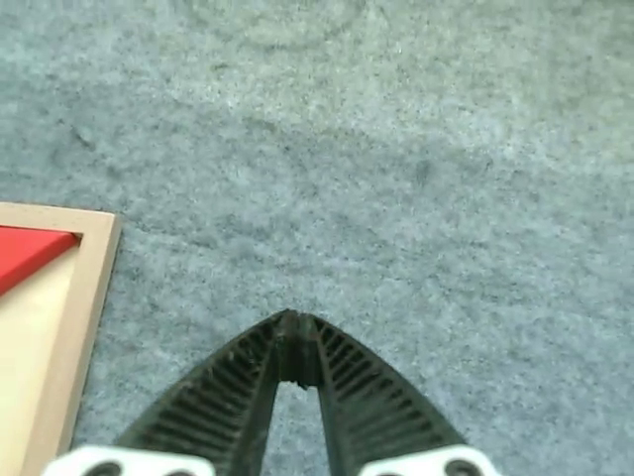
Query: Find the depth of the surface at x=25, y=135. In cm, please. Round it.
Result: 19 cm
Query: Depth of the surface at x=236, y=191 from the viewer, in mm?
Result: 184 mm
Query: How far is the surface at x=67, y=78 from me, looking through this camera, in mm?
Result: 196 mm
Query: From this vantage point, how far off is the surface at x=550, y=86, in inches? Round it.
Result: 8 in
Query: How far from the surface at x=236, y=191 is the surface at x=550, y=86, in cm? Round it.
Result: 16 cm
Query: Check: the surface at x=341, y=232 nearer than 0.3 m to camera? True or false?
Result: True
